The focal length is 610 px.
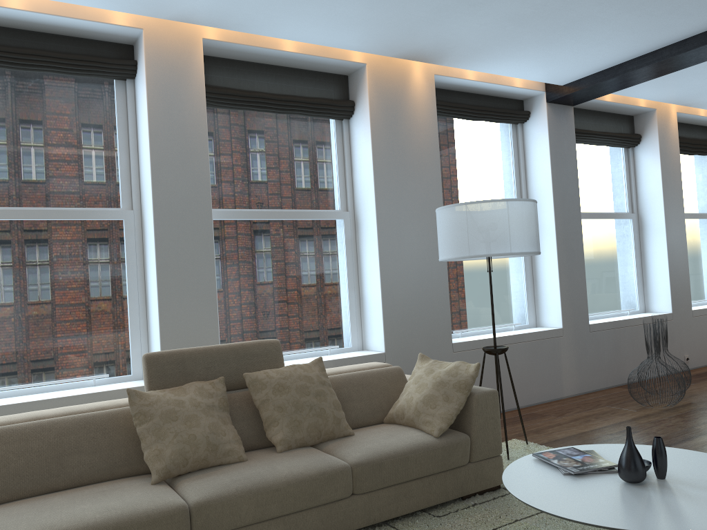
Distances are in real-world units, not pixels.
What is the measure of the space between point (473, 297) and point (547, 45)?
2.31 meters

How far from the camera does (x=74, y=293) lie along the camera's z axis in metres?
4.03

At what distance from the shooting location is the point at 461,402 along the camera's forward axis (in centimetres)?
341

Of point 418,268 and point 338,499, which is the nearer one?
point 338,499

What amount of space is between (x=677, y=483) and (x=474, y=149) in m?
4.15

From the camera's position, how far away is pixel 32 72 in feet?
13.1

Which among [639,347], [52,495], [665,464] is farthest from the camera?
[639,347]

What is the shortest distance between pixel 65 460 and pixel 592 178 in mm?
6012

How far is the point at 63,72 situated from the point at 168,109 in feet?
2.36

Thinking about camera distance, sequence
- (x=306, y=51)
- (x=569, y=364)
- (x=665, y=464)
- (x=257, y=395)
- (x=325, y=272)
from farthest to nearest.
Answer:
(x=569, y=364) > (x=325, y=272) > (x=306, y=51) > (x=257, y=395) > (x=665, y=464)

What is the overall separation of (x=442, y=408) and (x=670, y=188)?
509 centimetres

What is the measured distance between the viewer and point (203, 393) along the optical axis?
125 inches

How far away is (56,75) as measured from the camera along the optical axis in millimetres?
4084

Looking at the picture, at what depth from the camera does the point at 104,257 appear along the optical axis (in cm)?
414

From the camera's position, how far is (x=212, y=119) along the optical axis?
462cm

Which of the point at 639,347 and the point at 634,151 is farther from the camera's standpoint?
the point at 634,151

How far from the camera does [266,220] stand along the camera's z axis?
4.77m

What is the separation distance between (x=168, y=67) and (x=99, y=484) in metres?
2.65

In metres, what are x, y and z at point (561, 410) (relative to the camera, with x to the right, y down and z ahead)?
(1.84, 1.29, 5.40)

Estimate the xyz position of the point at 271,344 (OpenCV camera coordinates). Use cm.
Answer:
(-48, 47, 359)

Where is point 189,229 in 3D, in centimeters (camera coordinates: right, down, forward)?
(-110, -24, 411)

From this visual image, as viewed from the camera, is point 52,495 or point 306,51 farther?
point 306,51

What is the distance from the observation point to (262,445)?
3.28 meters
